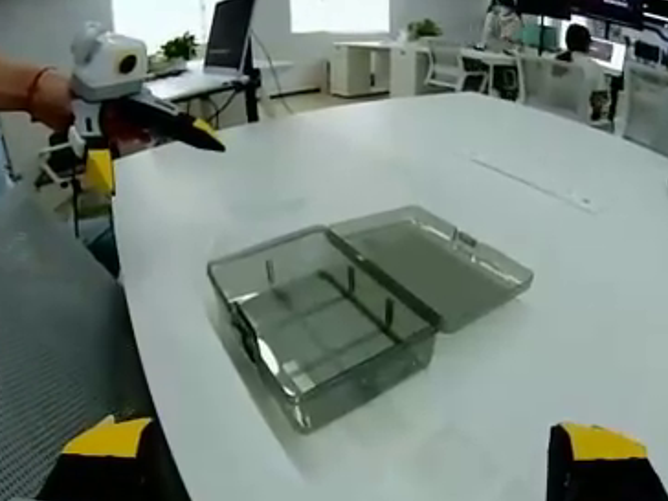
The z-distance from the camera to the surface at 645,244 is 38.6cm.
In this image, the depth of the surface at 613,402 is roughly 21.5cm.
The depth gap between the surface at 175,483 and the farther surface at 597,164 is 44.1cm.
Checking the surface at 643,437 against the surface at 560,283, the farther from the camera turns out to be the surface at 560,283.
